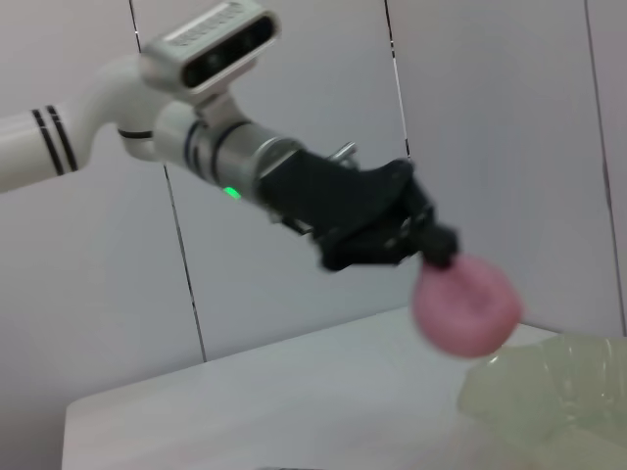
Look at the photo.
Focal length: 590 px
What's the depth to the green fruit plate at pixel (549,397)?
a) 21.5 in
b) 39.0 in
a)
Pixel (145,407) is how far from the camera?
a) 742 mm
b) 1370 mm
a)
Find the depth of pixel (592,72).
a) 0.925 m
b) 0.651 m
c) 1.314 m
b)
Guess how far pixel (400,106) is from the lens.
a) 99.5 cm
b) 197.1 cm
a)
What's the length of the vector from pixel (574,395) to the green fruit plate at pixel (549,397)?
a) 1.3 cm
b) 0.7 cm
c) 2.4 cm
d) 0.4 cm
c)
